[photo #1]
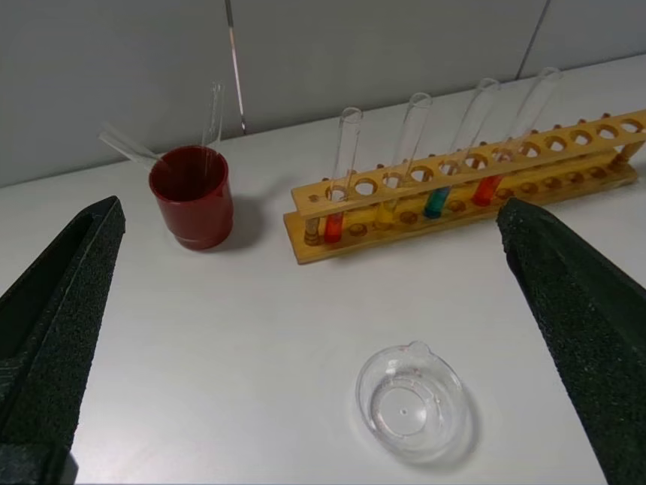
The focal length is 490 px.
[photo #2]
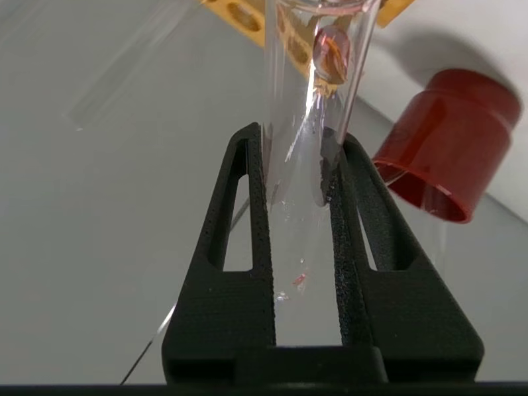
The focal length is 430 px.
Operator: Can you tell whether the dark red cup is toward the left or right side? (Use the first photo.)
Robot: left
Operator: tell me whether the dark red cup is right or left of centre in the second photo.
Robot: right
